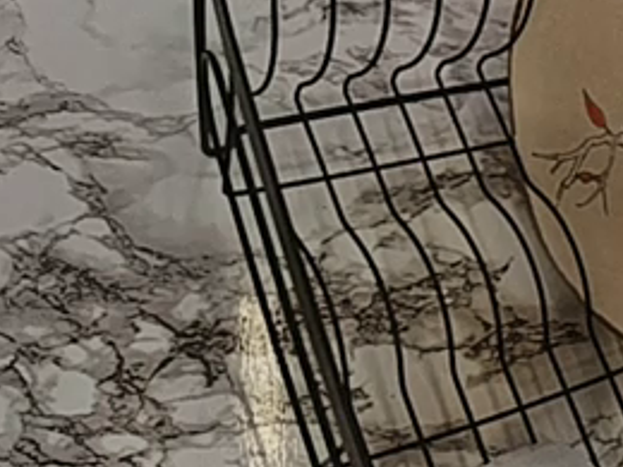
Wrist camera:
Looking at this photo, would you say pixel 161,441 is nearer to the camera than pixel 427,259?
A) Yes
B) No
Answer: A) Yes
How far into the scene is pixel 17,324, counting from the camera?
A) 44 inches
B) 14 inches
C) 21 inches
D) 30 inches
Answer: B) 14 inches
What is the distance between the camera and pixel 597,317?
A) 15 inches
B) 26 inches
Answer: A) 15 inches
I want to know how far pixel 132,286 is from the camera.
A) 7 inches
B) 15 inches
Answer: B) 15 inches
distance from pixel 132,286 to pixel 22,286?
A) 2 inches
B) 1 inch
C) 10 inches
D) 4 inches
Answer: A) 2 inches
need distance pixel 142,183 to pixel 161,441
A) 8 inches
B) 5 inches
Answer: B) 5 inches
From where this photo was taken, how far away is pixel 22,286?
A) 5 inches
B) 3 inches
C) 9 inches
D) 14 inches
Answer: D) 14 inches
